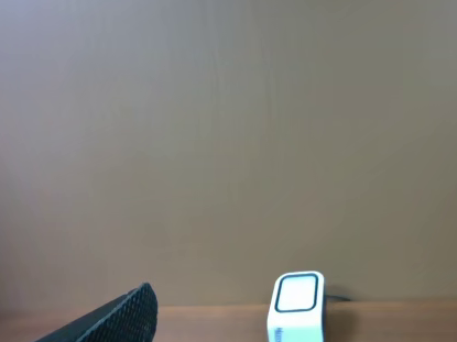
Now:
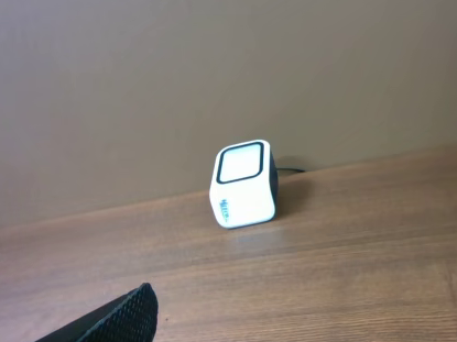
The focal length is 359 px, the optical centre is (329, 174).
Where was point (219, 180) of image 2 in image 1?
[277, 308]
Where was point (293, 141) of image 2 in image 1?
[343, 272]
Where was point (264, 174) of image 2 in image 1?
[317, 309]
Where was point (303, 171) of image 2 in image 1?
[350, 300]
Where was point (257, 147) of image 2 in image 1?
[312, 279]
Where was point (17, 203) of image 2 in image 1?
[94, 290]
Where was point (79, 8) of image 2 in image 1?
[189, 147]
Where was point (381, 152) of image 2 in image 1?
[423, 293]
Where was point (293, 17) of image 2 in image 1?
[358, 173]
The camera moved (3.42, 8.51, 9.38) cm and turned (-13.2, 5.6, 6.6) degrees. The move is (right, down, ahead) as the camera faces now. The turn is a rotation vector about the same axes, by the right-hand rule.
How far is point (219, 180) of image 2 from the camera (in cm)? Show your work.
Match in image 1: (277, 308)
Lens distortion: small
With the camera's turn undone = (277, 308) rotated by (13.2, -5.6, -6.6) degrees = (255, 228)
Disparity in y = 228 - 180 = 48 px
Pixels from centre = 228 - 174 = 54 px
Depth = (focal length * move down - pixels from centre * move ahead) / disparity = (359 * 8.51 - 54 * 9.38) / 48 = (3055.09 - 506.52) / 48 = 2548.57 / 48 = 53.1 cm
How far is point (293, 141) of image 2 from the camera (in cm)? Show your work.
Match in image 1: (343, 272)
Lens distortion: small
With the camera's turn undone = (343, 272) rotated by (13.2, -5.6, -6.6) degrees = (314, 187)
Disparity in y = 187 - 141 = 46 px
Pixels from centre = 187 - 174 = 13 px
Depth = (focal length * move down - pixels from centre * move ahead) / disparity = (359 * 8.51 - 13 * 9.38) / 46 = (3055.09 - 121.94) / 46 = 2933.15 / 46 = 63.8 cm
